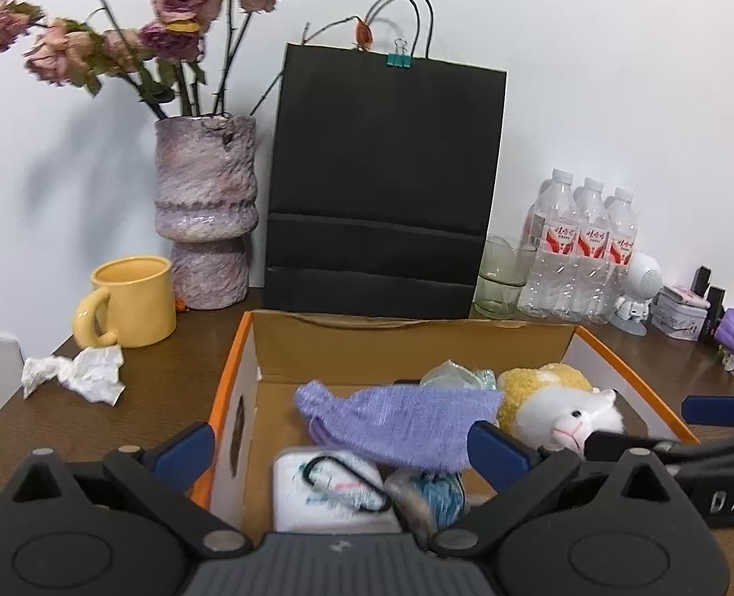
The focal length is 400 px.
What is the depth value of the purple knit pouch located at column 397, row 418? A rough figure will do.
246 mm
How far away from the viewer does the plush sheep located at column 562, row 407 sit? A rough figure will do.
243 mm
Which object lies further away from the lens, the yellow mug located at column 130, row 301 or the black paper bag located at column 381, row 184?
the black paper bag
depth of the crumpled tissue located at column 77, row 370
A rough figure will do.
294 mm
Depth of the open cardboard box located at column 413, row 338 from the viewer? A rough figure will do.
351 mm
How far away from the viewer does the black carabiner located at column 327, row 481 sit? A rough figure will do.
201 mm
